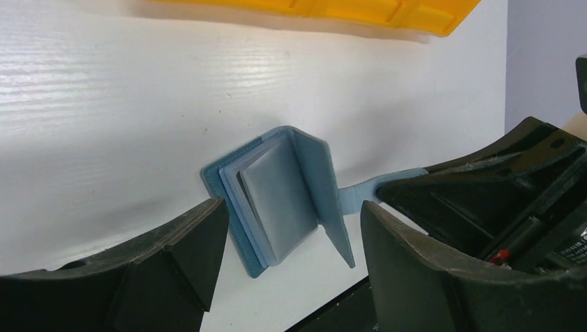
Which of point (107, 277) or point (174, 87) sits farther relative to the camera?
point (174, 87)

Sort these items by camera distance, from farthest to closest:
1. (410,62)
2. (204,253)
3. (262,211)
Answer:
(410,62)
(262,211)
(204,253)

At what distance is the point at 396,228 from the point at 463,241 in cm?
14.8

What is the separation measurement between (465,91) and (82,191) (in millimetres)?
531

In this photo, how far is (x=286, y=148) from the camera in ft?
0.85

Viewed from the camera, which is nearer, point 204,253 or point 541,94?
point 204,253

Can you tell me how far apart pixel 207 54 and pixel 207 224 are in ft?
0.49

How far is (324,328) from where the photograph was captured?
0.33m

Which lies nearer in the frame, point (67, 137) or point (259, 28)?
point (67, 137)

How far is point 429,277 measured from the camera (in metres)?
0.07

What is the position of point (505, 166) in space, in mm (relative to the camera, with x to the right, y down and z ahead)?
(139, 0, 203)

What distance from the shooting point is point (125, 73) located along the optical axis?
19.5 cm

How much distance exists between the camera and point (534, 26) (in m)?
0.60

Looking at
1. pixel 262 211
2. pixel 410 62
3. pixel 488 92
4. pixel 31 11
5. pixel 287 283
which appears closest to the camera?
pixel 31 11

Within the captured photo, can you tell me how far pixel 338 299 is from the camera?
34.5cm

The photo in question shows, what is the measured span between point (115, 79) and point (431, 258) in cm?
19.5

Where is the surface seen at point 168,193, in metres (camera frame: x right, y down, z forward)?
(-0.084, 0.019, 0.216)

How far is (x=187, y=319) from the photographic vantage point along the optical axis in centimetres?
10.2

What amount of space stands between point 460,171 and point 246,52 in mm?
180

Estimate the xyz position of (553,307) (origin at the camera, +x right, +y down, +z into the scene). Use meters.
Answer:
(0.031, 0.017, 0.037)

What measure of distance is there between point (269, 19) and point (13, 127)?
183mm

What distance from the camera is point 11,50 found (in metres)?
0.16

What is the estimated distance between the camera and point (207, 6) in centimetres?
22.5
